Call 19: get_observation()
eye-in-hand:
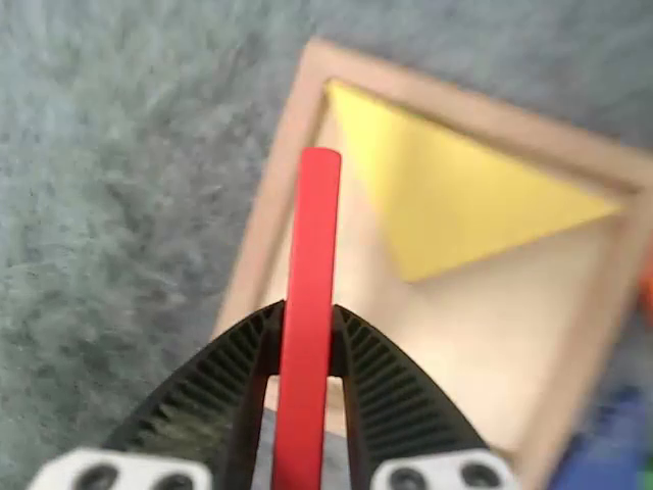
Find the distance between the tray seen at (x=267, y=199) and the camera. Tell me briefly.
0.160 m from the camera.
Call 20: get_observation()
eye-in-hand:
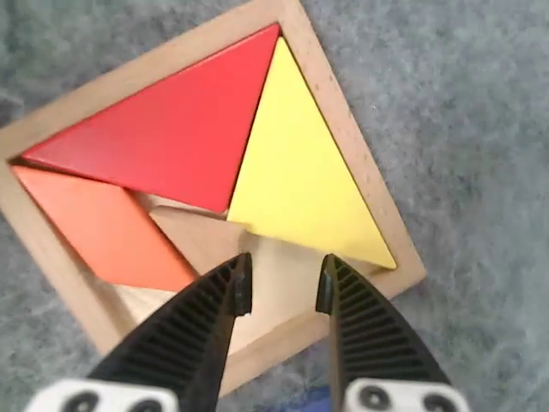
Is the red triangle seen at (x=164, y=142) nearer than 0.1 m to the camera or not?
nope
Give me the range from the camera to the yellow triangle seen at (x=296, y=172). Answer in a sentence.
It's roughly 0.143 m from the lens.
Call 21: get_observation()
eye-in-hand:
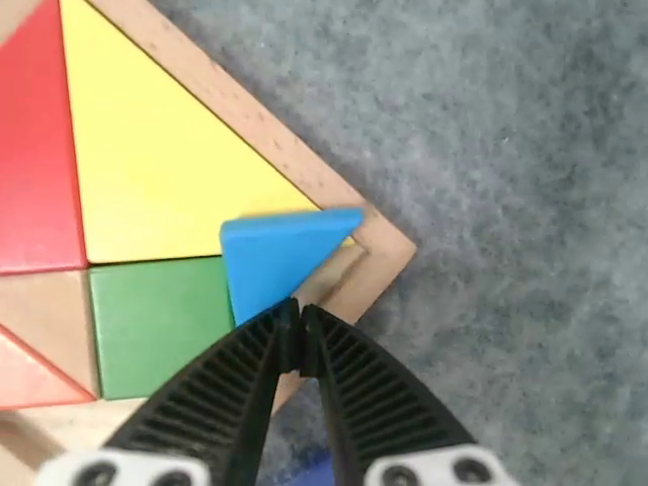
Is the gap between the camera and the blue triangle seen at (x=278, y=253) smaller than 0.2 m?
yep
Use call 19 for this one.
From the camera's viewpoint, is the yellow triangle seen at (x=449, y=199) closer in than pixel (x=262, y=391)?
nope
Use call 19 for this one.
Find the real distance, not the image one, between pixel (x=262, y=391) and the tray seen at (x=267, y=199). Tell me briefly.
Looks like 0.074 m.
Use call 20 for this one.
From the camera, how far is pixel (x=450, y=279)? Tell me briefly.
Roughly 0.167 m.
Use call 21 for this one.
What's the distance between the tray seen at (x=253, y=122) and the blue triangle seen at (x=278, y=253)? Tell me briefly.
Close to 0.036 m.
